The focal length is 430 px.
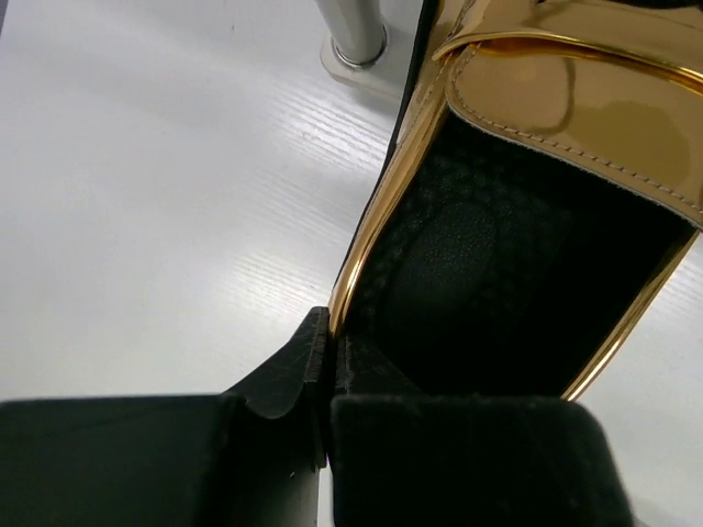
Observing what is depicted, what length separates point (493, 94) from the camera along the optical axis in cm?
11.1

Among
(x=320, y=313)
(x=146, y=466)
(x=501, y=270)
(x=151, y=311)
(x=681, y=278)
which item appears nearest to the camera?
(x=146, y=466)

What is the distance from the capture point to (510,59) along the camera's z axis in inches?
4.47

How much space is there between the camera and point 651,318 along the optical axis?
0.960ft

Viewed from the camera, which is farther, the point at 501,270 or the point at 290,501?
the point at 501,270

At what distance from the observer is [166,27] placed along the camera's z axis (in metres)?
0.295

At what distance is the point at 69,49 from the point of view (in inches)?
12.06

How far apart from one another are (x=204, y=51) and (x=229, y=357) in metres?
0.225

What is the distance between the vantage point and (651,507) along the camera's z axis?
1.045 ft

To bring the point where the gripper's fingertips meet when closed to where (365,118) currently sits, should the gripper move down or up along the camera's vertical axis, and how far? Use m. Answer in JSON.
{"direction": "up", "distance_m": 0.119}

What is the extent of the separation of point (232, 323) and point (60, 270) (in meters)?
0.147

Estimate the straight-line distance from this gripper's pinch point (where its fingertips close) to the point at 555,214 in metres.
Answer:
0.091

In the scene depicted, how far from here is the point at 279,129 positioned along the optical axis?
0.299 m

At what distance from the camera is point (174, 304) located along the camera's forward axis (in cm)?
33.5

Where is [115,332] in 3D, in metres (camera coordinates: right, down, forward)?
(-0.194, 0.051, 0.346)

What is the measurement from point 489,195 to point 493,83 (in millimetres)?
60

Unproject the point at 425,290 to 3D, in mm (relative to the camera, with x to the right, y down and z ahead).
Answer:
(27, 8, 163)

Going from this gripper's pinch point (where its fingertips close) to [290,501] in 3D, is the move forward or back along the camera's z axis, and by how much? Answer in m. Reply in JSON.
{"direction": "back", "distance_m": 0.086}

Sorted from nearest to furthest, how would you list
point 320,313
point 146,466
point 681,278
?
point 146,466, point 320,313, point 681,278

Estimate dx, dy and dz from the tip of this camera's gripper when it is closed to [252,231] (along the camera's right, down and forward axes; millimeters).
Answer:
(-69, -45, 166)

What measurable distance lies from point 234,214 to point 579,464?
0.308 metres

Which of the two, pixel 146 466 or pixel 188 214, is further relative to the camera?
pixel 188 214

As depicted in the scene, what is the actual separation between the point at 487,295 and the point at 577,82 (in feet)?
0.264

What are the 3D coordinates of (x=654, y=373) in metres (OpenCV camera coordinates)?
(0.211, 0.073, 0.299)

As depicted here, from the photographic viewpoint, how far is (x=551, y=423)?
3.2 cm

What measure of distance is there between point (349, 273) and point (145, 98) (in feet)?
0.895

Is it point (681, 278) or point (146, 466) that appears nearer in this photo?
point (146, 466)
